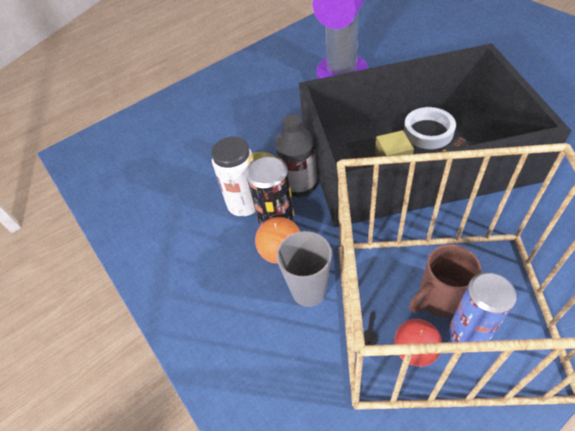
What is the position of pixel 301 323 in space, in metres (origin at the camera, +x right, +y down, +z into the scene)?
(0.021, 0.163, 0.654)

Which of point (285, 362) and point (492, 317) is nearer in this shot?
point (492, 317)

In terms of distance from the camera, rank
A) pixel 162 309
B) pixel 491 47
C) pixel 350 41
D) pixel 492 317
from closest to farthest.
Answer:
pixel 492 317 < pixel 162 309 < pixel 491 47 < pixel 350 41

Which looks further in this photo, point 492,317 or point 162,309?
point 162,309

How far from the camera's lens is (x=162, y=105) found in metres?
1.02

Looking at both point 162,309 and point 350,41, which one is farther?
point 350,41

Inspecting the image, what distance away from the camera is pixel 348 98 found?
0.85m

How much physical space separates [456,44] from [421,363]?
0.81 metres

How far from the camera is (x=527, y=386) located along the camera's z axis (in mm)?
569

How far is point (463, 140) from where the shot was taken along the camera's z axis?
2.775 ft

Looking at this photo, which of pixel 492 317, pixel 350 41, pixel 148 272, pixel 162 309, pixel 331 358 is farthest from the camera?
pixel 350 41

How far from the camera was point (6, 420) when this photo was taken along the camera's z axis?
1357 mm

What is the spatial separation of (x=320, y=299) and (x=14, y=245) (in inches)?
64.04

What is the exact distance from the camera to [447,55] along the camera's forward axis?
0.82 m

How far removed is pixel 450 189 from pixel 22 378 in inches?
57.73

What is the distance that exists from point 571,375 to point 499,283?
0.387 feet

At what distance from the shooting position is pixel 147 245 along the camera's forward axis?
2.539 ft

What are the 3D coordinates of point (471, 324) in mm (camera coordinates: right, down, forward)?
(229, 136, 544)

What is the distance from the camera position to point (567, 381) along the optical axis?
48.4cm

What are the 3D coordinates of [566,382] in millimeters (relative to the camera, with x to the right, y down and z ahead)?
(312, 187, 487)

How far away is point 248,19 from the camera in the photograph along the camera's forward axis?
271.0 cm

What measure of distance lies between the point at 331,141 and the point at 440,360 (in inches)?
18.43

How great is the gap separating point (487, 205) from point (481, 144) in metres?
0.13
